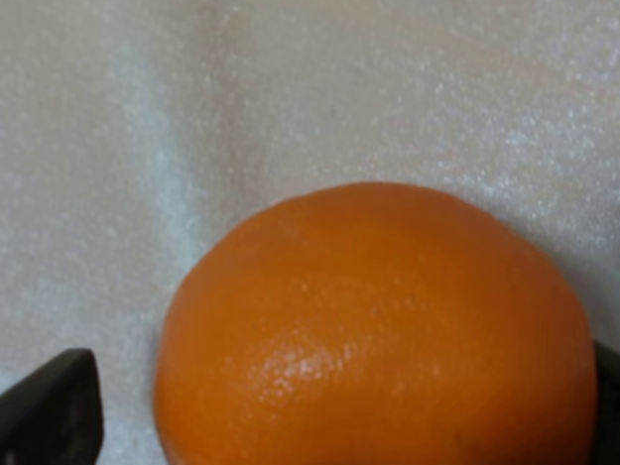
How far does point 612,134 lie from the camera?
0.131 meters

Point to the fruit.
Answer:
[380, 333]

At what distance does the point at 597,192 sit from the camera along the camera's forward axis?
0.444 feet

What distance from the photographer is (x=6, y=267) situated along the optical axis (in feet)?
0.465

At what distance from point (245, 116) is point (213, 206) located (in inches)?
0.85

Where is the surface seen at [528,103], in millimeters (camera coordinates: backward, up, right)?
(-130, 27, 46)

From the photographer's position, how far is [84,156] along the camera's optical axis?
134 mm

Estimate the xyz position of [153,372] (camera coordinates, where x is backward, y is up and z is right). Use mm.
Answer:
(-149, -34, -38)

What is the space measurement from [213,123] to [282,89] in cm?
1.7

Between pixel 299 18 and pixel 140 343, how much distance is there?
8.4 cm

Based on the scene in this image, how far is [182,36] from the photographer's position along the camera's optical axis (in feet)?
0.415

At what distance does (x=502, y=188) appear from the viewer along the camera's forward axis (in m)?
0.135

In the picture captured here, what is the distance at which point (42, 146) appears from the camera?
133 mm

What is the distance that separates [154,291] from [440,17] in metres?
0.088

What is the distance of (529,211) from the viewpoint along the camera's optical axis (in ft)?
0.448
